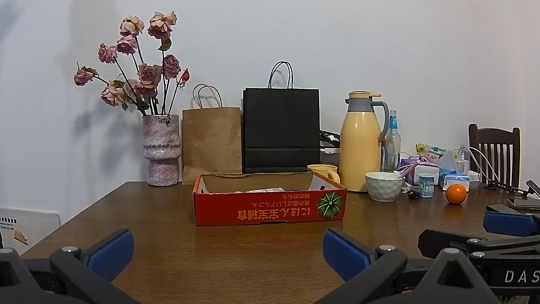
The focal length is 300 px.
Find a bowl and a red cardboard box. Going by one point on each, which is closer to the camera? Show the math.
Bowl: pixel (384, 185), depth ≈ 71.2 cm
Red cardboard box: pixel (309, 198), depth ≈ 60.0 cm
Depths: 60.0 < 71.2
Answer: red cardboard box
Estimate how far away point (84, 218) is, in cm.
62.5
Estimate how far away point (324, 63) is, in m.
1.043
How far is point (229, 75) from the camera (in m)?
1.047
